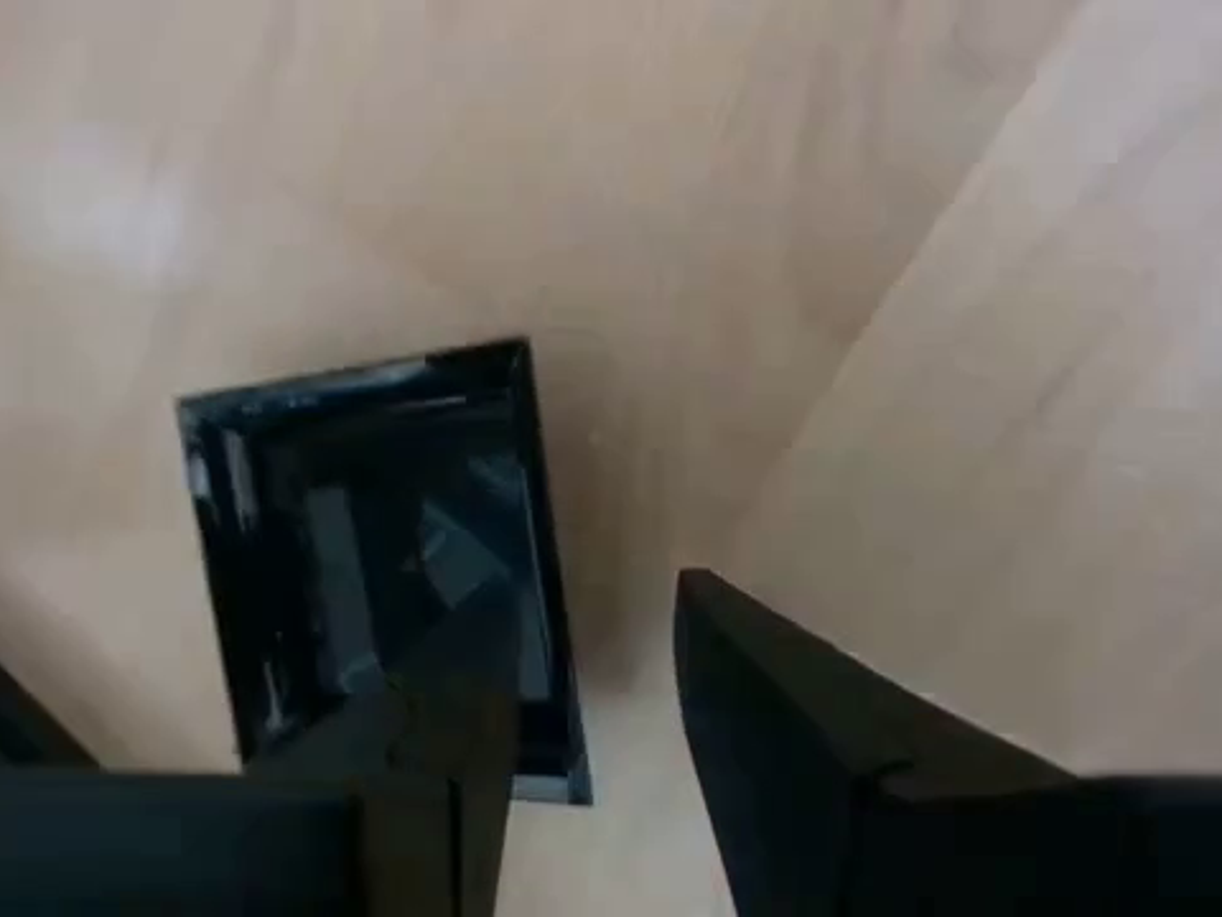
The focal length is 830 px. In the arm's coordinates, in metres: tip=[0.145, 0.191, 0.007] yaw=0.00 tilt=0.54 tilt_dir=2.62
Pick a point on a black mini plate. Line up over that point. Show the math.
Black mini plate: at (367, 469)
Going straight down, the gripper lands at: (622, 582)
Offset right in the picture ≈ -0.037 m
Offset up in the picture ≈ 0.016 m
Picture right, in the arm's axes = (cos(yaw), sin(yaw)) = (cos(0.00), sin(0.00)) = (1.000, 0.000)
Picture up, in the arm's axes = (-sin(yaw), cos(yaw)) = (0.000, 1.000)
Move = offset right · picture right + offset up · picture up = -0.037 · (1.000, 0.000) + 0.016 · (0.000, 1.000) = (-0.037, 0.016) m
Goal = tip + move = (0.145, 0.191) + (-0.037, 0.016) = (0.108, 0.207) m
Length of the move = √((-0.037)² + 0.016²) = 0.040 m
Lined up to begin with (within 0.02 m)? 0.040 ≥ 0.02, so no
